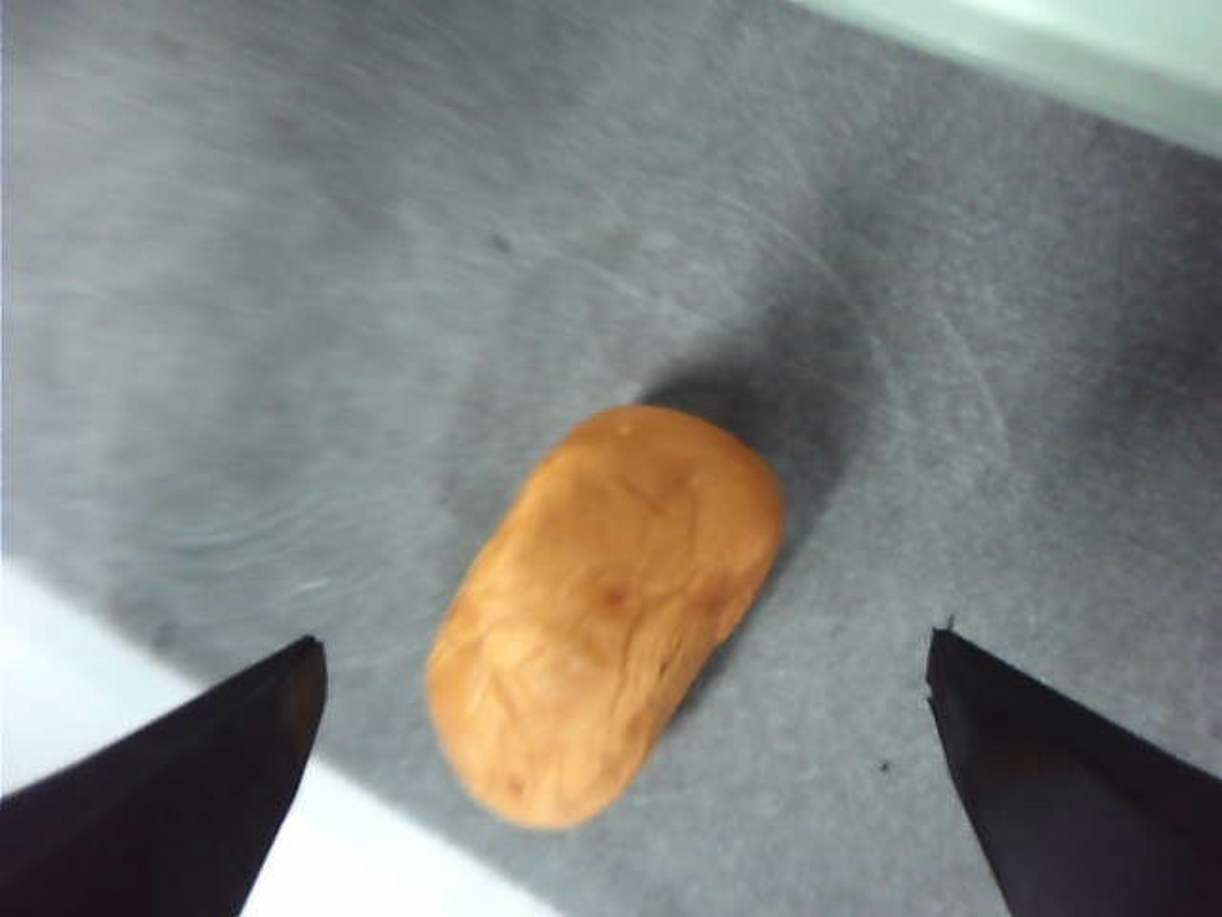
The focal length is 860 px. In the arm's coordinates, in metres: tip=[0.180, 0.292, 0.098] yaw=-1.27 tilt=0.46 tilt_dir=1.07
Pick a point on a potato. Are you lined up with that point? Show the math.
Potato: at (608, 608)
Where the gripper would land: (682, 620)
Error right in the picture: about -0.013 m
Error up in the picture: about 0.001 m
Picture right, in the arm's axes = (cos(yaw), sin(yaw)) = (cos(-1.27), sin(-1.27)) = (0.296, -0.955)
Picture up, in the arm's axes = (-sin(yaw), cos(yaw)) = (0.955, 0.296)
Move = error right * picture right + error up * picture up = -0.013 * (0.296, -0.955) + 0.001 * (0.955, 0.296) = (-0.003, 0.013) m
Target = tip + move = (0.180, 0.292) + (-0.003, 0.013) = (0.177, 0.305) m
Length of the move = sqrt((-0.003)^2 + 0.013^2) = 0.013 m
Lined up (within 0.02 m)? 0.013 < 0.02, so yes
